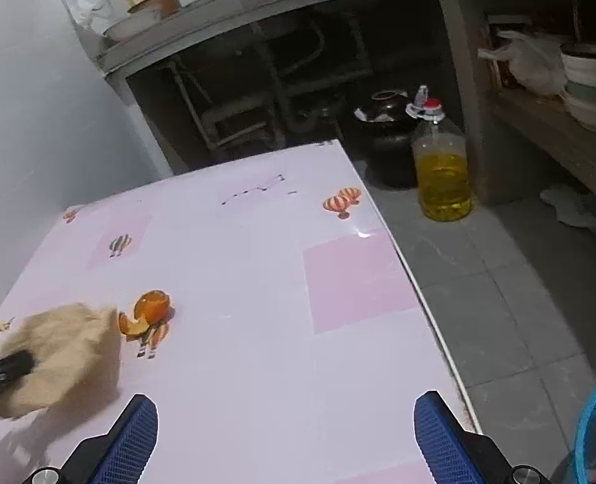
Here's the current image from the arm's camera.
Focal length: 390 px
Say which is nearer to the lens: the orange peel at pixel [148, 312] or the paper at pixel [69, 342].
the paper

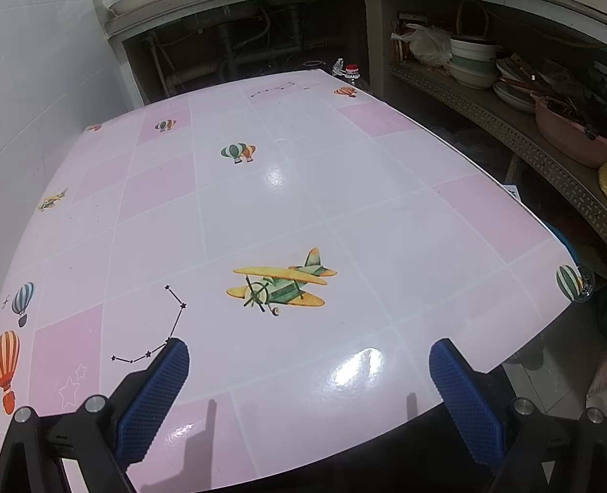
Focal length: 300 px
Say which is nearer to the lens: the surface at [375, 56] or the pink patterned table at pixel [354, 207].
the pink patterned table at pixel [354, 207]

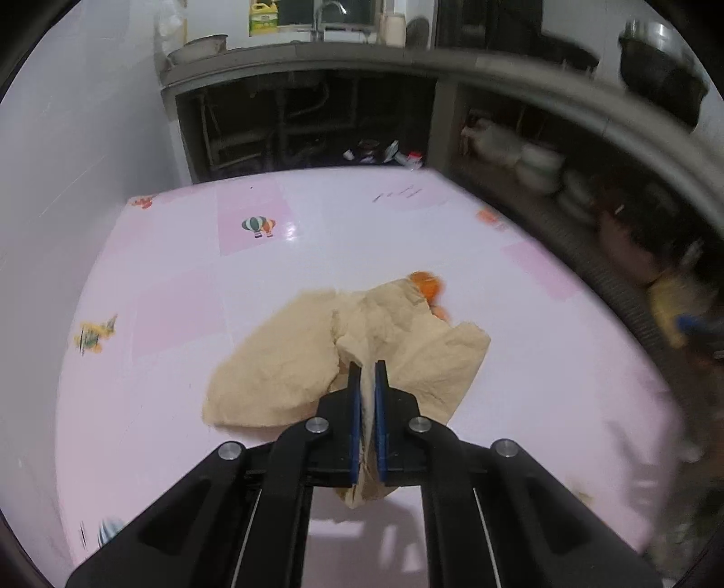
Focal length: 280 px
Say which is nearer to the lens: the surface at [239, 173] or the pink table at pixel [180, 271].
the pink table at pixel [180, 271]

